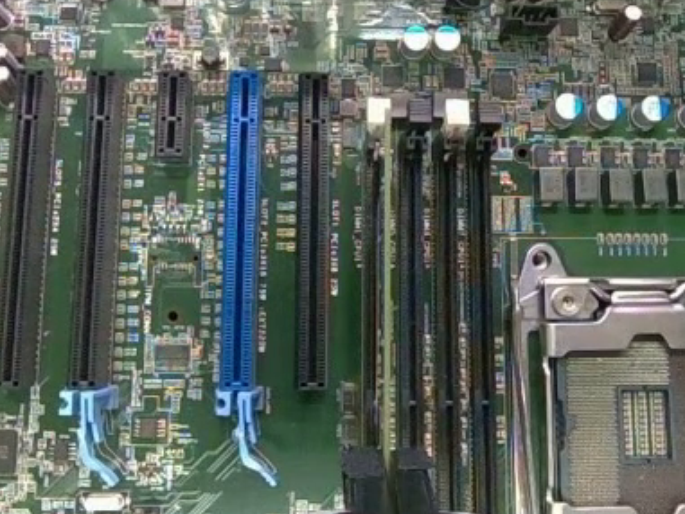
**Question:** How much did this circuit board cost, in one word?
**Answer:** Unknown

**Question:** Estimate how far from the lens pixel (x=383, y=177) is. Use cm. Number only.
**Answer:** 20.8

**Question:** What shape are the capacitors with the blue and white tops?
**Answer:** They are round, like little cylinders seen from their flat tops.

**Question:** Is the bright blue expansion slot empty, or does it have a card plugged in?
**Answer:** The bright blue slot is empty.

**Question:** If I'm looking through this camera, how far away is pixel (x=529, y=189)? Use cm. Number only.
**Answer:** 21.3

